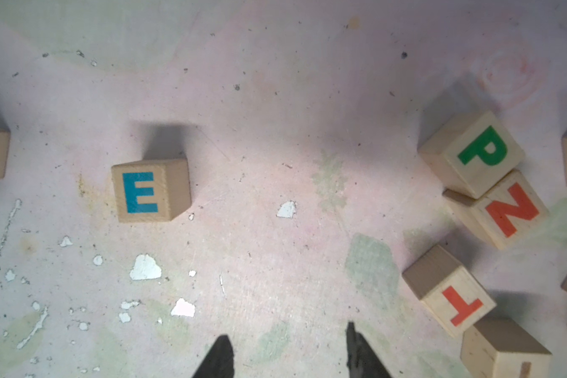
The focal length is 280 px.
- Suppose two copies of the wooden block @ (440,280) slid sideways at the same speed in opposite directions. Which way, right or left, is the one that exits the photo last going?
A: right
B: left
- B
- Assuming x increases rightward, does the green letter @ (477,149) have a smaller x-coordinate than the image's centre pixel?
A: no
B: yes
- A
